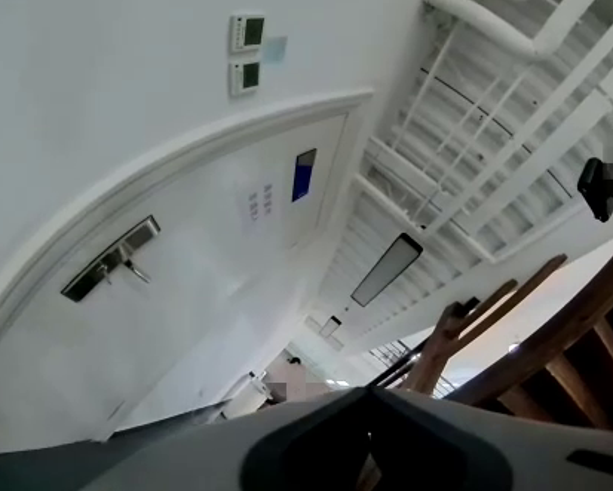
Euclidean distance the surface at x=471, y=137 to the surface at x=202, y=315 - 6 ft.
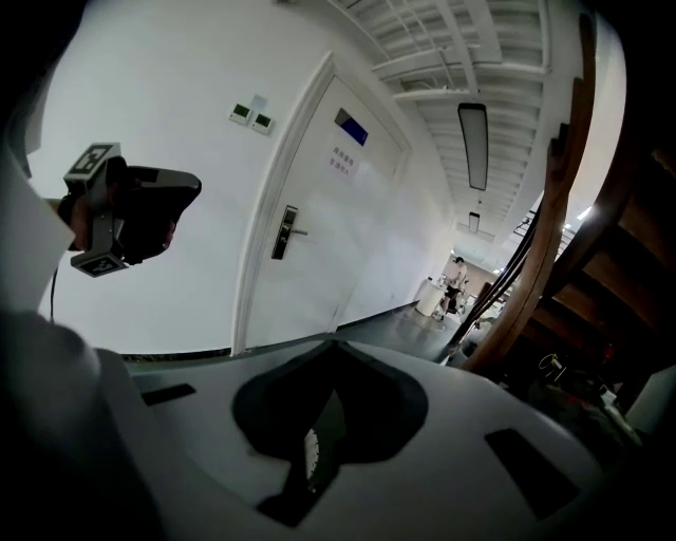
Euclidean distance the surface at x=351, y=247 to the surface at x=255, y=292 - 3 ft.
